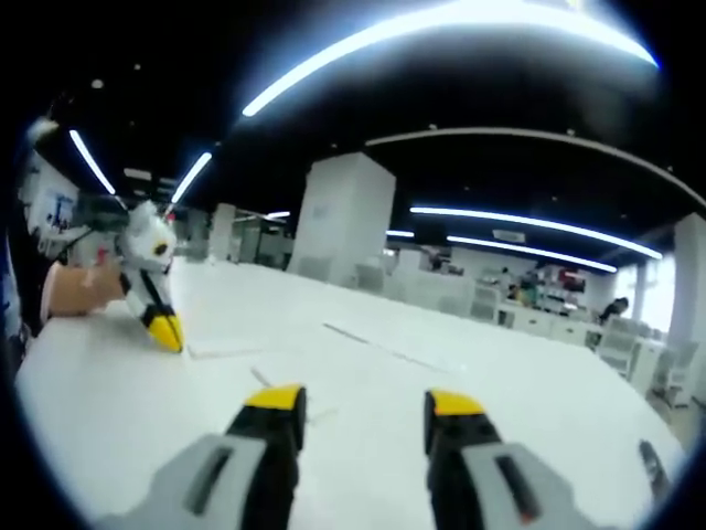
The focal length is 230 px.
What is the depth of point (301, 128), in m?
2.663
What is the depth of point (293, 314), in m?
0.480
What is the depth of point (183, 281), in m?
0.568
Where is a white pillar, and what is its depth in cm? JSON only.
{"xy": [344, 215], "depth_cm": 304.5}
